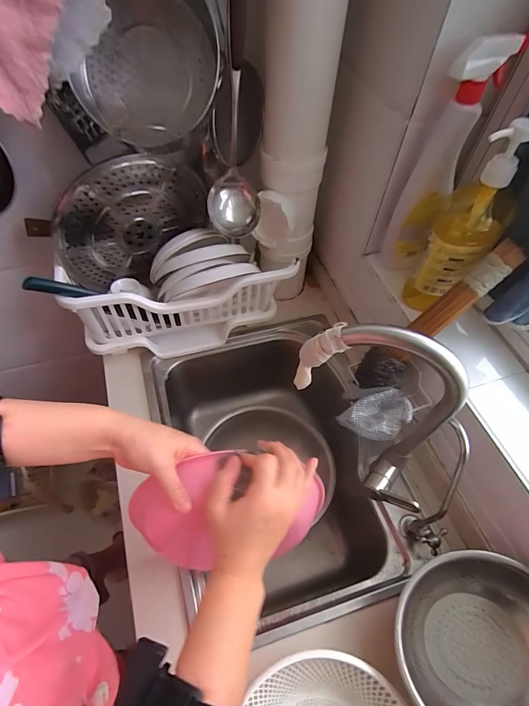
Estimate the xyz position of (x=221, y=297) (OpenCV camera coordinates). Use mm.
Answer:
(-82, -88, 665)

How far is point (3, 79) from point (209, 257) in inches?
13.01

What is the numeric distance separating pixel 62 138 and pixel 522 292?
74.9 cm

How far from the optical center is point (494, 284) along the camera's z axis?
1.680ft

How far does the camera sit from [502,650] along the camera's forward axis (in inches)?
16.24

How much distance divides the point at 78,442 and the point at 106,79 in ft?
1.717

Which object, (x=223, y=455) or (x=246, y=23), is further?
(x=246, y=23)

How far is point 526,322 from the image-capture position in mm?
525

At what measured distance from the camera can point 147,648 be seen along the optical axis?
10.75 inches

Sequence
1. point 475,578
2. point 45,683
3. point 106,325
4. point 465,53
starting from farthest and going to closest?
point 106,325 > point 465,53 > point 475,578 > point 45,683

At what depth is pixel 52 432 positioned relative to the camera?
1.091 feet

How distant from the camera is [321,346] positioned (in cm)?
39.5

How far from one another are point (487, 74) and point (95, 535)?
1.510m

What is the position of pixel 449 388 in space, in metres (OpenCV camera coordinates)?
(0.201, 0.046, 0.373)

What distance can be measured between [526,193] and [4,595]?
826 millimetres

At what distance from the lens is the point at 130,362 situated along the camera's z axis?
76.4 centimetres

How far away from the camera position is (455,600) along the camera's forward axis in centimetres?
45.3

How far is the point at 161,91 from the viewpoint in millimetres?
574

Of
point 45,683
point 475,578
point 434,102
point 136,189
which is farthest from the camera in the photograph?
point 136,189

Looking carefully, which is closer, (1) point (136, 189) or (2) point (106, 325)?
(1) point (136, 189)

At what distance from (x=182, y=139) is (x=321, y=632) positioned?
73.5 centimetres

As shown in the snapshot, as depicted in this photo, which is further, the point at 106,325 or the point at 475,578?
the point at 106,325

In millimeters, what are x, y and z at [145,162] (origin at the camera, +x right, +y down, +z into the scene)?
(-189, -282, 594)
